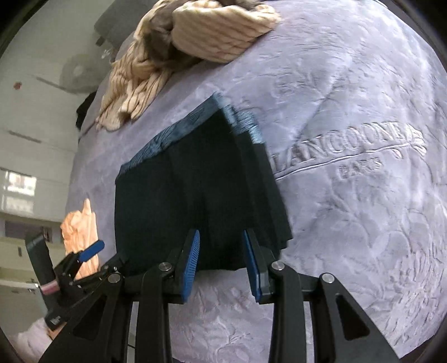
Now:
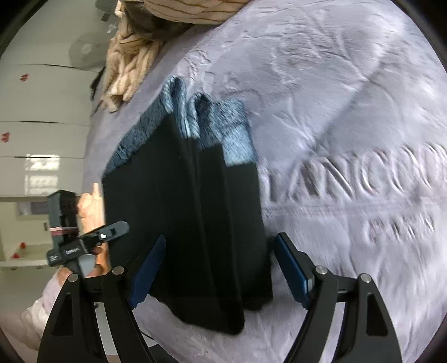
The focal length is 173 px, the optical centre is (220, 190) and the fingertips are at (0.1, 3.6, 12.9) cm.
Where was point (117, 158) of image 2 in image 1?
[148, 152]
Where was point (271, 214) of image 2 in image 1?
[279, 178]
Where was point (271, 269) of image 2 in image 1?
[288, 216]
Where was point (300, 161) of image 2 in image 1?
[291, 146]
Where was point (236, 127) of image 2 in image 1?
[253, 126]
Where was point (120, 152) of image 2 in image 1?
[152, 146]
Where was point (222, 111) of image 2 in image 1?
[243, 116]
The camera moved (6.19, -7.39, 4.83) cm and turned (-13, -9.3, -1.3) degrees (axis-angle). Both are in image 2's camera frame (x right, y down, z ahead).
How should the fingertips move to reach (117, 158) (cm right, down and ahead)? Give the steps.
Same point in image 1: (148, 152)
Lens distortion: too large to triangulate
Depth by eye ≈ 19.5 cm
Right of the camera ≈ -13.5 cm
Down from the camera ≈ -4.3 cm
Offset = (right, down, depth) - fingertips = (-13.5, -4.3, 19.5) - (0.1, 3.6, 12.9) = (-13.6, -7.9, 6.6) cm
Would the fingertips close on that exact spot? no
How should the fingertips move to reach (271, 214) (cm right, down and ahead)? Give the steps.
Same point in image 1: (279, 178)
Lens distortion: small
Corrected for the turn = (279, 178) rotated by (13, 9.3, 1.3) degrees = (317, 137)
Disparity in y = 137 - 214 = -77 px
Pixels from centre = 137 - 190 = -53 px
Depth = (focal length × move down - pixels from centre × move ahead) / disparity = (173 × (-7.39) - (-53) × 4.83) / (-77) = (-1278.47 - (-255.99)) / (-77) = -1022.48 / (-77) = 13.3 cm
Right of the camera = (x - centre x) × depth / focal length = (271 - 220) × 13.3 / 173 = 3.9 cm
Down from the camera = (y - centre y) × depth / focal length = (214 - 190) × 13.3 / 173 = 1.8 cm
Offset = (right, down, depth) - fingertips = (3.9, 1.8, 13.3) - (0.1, 3.6, 12.9) = (3.8, -1.8, 0.4) cm
Would the fingertips close on that exact spot? maybe
